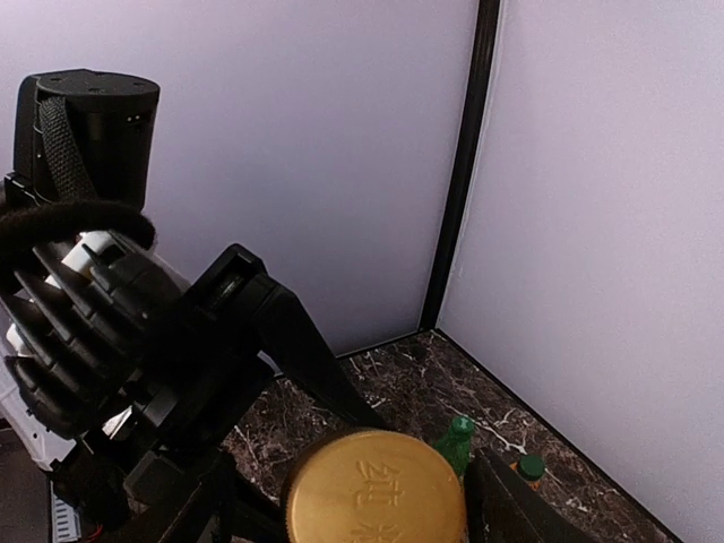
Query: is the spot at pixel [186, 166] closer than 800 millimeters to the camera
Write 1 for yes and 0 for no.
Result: 1
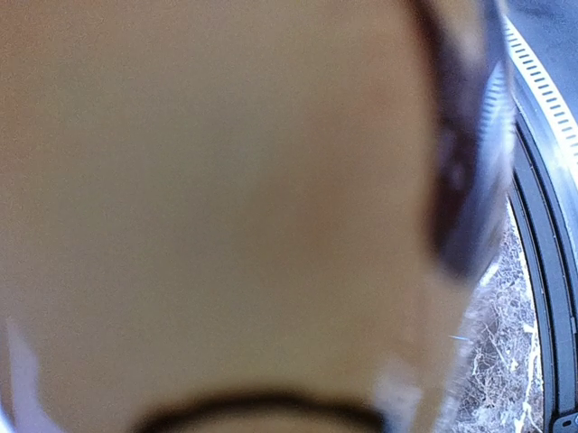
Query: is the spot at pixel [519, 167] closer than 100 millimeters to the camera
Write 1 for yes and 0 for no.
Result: 0
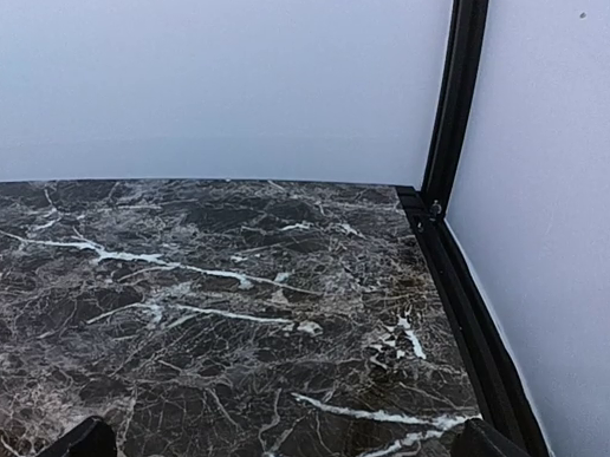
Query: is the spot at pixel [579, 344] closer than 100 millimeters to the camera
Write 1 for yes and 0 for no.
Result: 0
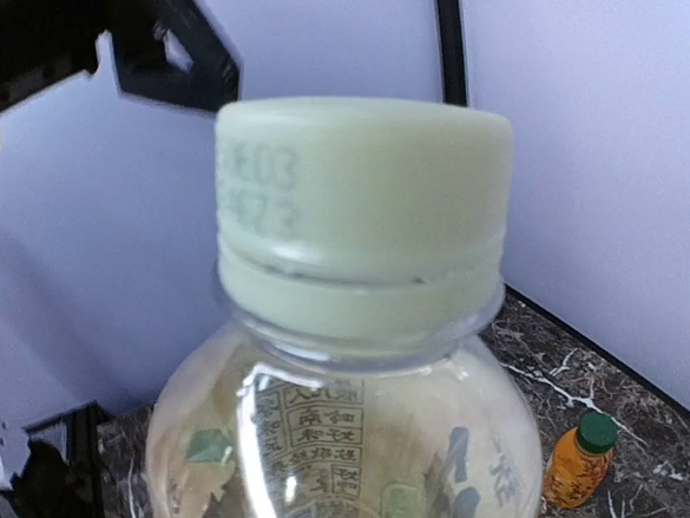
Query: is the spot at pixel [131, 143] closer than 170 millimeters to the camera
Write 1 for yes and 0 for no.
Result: 0
